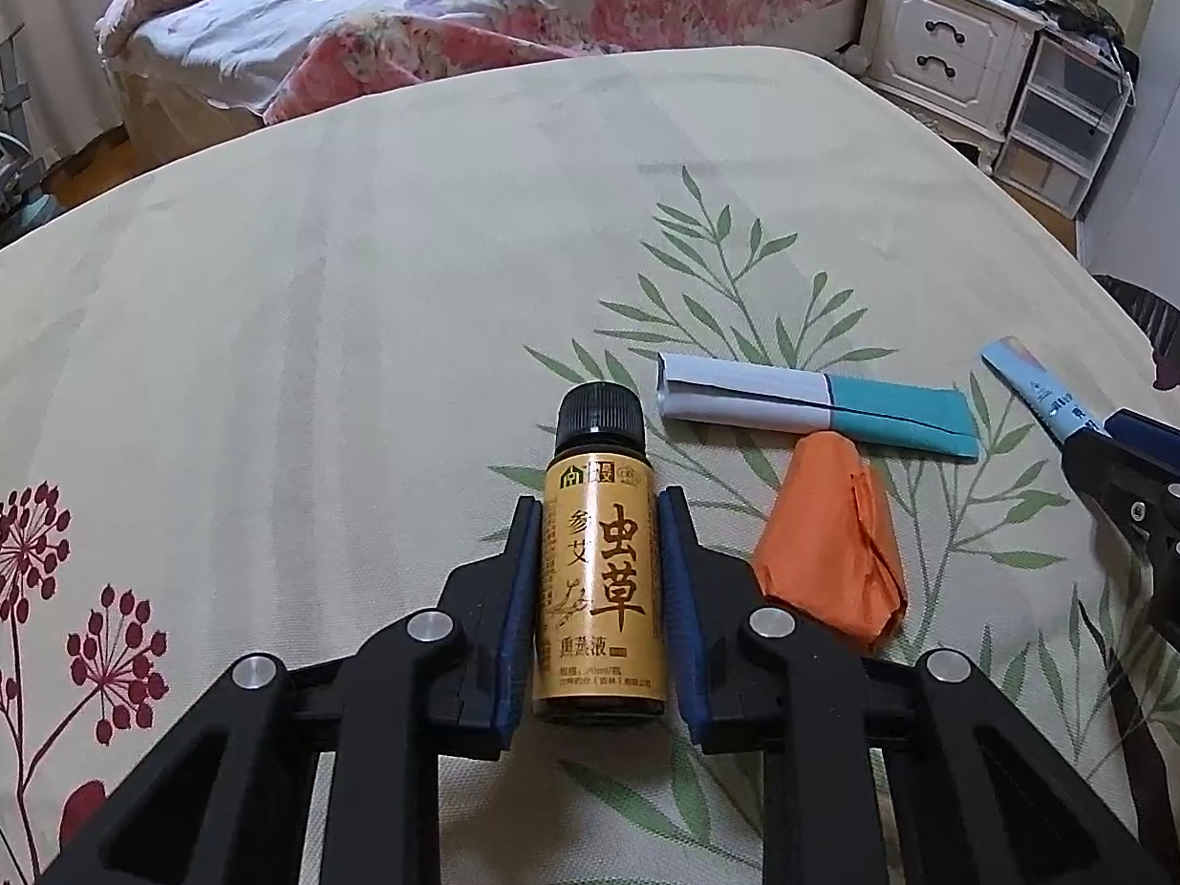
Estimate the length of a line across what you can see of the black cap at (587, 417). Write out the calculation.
Actual size ≈ 1.8 cm
Endpoints: (558, 418), (642, 417)
Size in pixels = √((642 − 558)² + (418 − 417)²) = 84 px
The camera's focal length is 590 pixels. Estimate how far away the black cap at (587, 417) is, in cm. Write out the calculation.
Depth = focal length × actual size ÷ size in pixels = 590 × 1.8 ÷ 84 = 12.6 cm
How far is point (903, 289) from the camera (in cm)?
18.7
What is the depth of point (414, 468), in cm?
14.4
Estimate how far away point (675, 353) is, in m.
0.169
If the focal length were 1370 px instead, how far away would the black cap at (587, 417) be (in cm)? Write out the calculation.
Depth = focal length × actual size ÷ size in pixels = 1370 × 1.8 ÷ 84 = 29.4 cm
